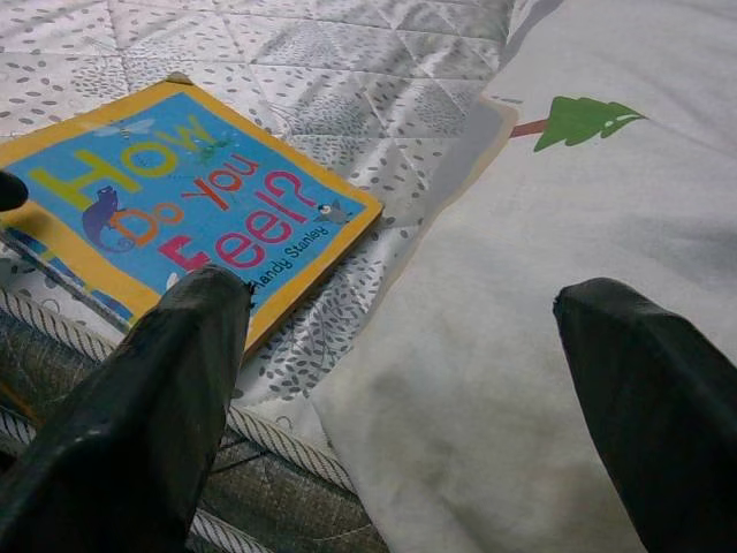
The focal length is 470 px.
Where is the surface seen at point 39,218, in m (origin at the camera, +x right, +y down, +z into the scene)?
(-0.171, -0.028, 0.244)

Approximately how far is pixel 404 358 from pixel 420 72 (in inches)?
15.75

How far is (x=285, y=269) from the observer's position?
0.27m

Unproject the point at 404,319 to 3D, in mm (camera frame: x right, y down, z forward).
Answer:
(14, 18, 179)

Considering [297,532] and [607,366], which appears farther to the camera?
[297,532]

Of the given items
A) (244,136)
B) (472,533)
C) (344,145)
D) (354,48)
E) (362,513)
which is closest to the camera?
(472,533)

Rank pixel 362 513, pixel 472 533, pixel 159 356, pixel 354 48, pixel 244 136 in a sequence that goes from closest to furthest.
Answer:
pixel 159 356, pixel 472 533, pixel 362 513, pixel 244 136, pixel 354 48

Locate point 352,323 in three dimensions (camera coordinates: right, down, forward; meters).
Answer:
(-0.009, 0.029, 0.266)

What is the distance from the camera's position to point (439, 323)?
0.555ft

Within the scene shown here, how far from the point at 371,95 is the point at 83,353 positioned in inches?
12.70

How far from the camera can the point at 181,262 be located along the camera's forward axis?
25.0 cm

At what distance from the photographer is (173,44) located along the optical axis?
399 millimetres

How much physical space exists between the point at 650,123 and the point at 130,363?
19.3cm

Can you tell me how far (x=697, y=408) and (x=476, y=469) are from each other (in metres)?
0.10

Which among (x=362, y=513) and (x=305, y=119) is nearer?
(x=362, y=513)

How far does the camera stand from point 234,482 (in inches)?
8.32

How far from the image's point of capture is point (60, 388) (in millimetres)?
222

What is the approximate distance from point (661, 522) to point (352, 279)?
22.7 centimetres

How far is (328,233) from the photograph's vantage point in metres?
0.30

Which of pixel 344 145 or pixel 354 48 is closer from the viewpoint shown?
pixel 344 145

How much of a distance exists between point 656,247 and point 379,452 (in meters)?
0.12

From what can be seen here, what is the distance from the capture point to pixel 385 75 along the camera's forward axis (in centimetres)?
46.3

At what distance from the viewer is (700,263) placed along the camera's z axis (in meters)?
0.14
